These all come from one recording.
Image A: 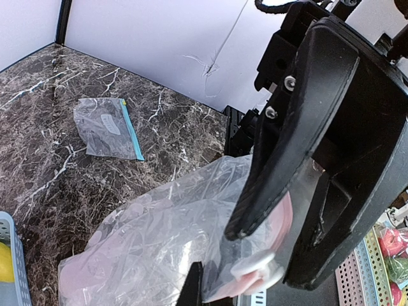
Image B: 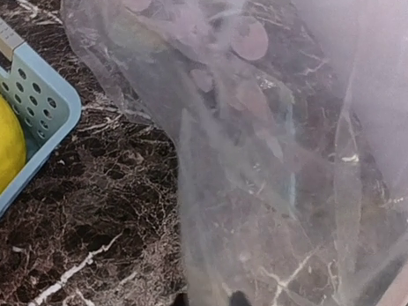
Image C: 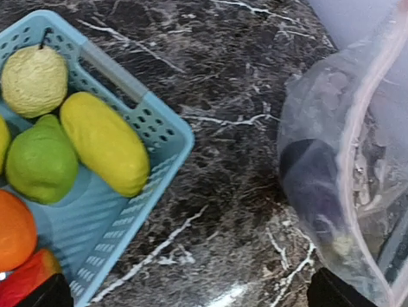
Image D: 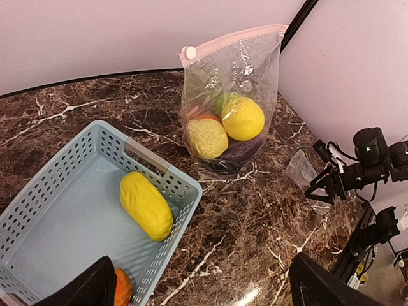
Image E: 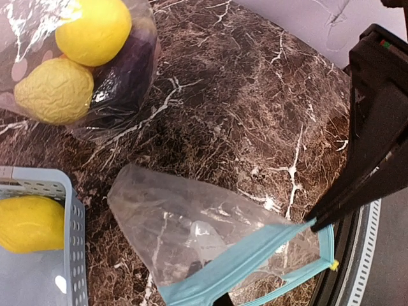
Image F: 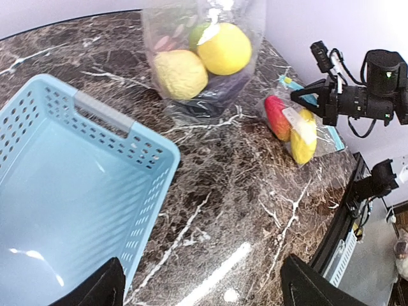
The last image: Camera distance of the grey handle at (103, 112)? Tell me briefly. Approximately 225 millimeters.
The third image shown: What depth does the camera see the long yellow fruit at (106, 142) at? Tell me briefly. I'd estimate 267 millimeters.
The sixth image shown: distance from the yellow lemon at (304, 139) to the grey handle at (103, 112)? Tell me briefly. Straight line: 367 millimeters.
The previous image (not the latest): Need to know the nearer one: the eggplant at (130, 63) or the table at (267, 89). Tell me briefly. It's the eggplant.
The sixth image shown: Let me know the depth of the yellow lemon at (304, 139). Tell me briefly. Approximately 406 millimeters.
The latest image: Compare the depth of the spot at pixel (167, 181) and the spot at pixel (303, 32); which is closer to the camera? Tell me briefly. The spot at pixel (167, 181) is nearer.
